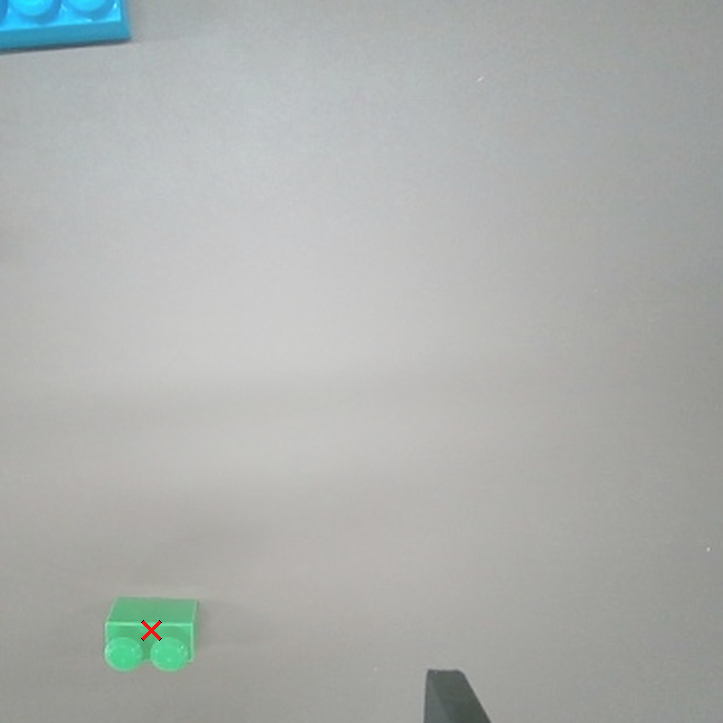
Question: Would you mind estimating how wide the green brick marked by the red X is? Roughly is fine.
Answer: 6cm

